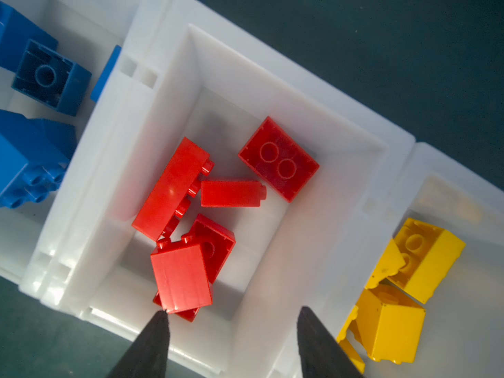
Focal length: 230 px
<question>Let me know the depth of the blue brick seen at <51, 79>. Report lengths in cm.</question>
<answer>approximately 15.5 cm</answer>
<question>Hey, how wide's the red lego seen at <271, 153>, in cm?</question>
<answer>approximately 3.1 cm</answer>
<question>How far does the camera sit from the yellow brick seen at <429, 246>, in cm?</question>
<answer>approximately 16.0 cm</answer>
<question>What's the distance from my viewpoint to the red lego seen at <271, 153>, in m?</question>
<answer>approximately 0.159 m</answer>
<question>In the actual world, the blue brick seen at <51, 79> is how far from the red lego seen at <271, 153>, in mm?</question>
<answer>approximately 155 mm</answer>
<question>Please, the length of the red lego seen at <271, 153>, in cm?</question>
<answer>approximately 4.7 cm</answer>
